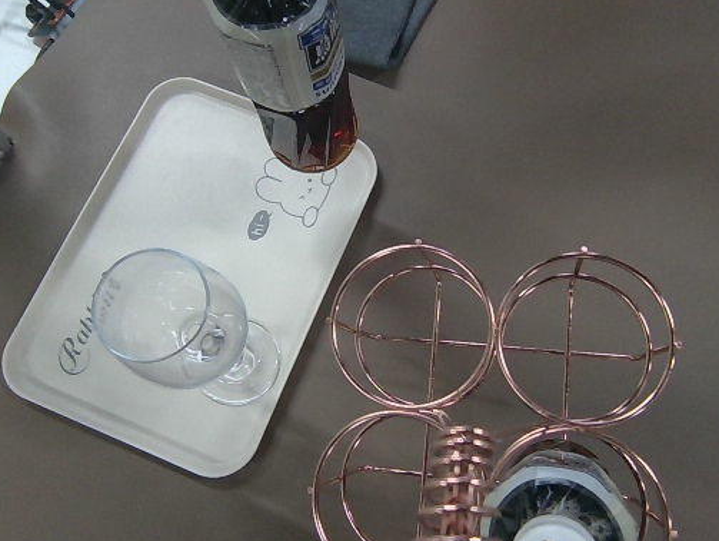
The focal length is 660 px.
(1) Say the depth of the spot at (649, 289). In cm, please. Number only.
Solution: 55
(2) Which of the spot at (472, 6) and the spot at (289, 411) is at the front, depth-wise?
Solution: spot at (289, 411)
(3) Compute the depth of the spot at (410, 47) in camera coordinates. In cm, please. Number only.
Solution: 62
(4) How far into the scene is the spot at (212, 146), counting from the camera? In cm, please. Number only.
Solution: 60
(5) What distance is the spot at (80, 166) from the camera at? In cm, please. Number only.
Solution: 60
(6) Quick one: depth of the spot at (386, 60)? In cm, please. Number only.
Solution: 60
